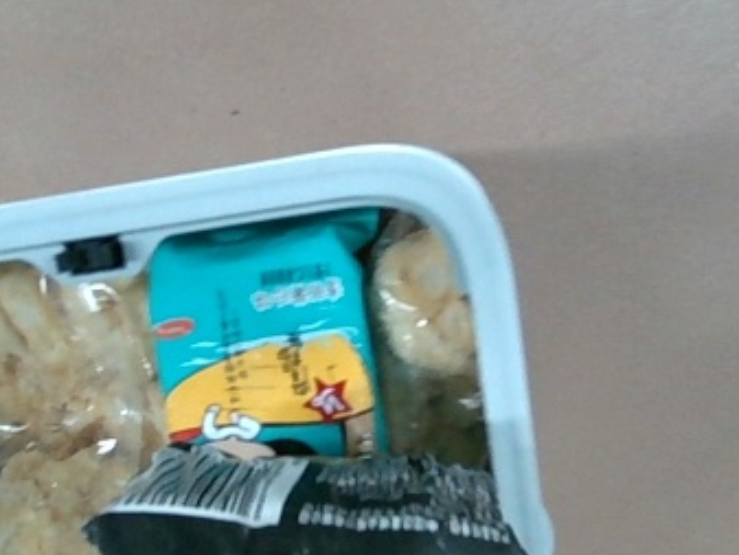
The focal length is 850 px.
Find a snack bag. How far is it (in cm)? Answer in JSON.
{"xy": [266, 365], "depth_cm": 18.4}
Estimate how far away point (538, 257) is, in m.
0.273
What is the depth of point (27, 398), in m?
0.203
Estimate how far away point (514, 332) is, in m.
0.150
